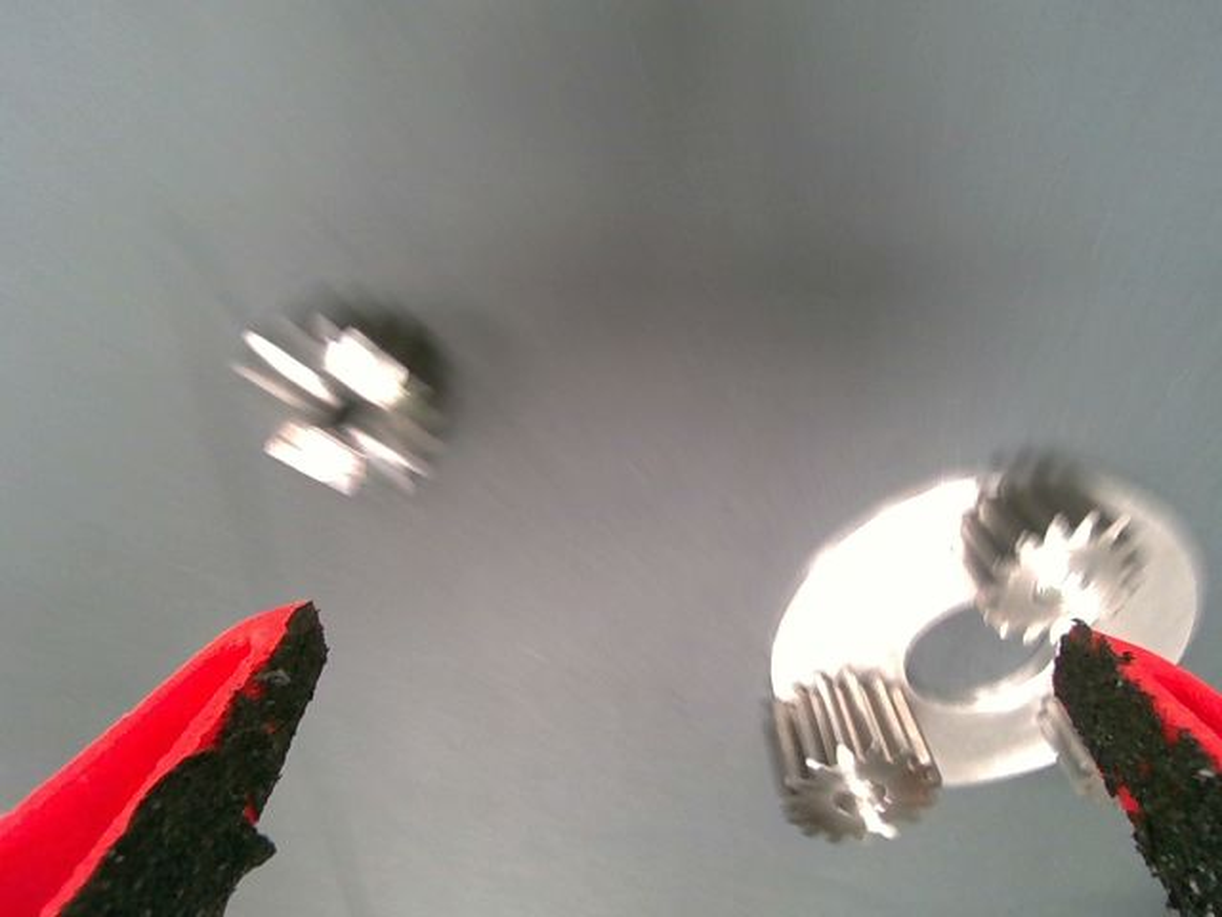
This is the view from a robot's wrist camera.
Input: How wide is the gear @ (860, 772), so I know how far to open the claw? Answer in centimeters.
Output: 4.7
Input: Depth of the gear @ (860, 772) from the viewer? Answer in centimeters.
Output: 23.3
